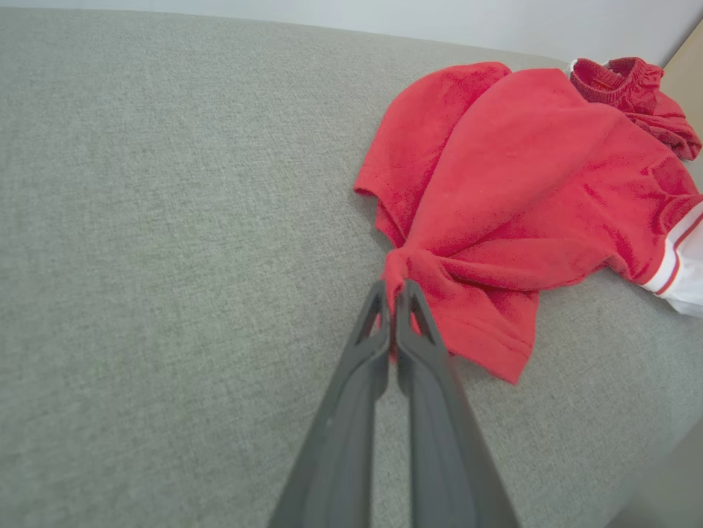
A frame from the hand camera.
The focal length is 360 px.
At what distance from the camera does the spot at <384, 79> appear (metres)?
0.307 m
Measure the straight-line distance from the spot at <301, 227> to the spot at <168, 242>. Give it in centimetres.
6.0 cm
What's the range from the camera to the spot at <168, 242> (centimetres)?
16.6 cm
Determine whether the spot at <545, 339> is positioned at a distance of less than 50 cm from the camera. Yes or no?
Yes
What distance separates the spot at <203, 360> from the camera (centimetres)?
14.2 cm
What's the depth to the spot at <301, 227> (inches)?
7.4 in
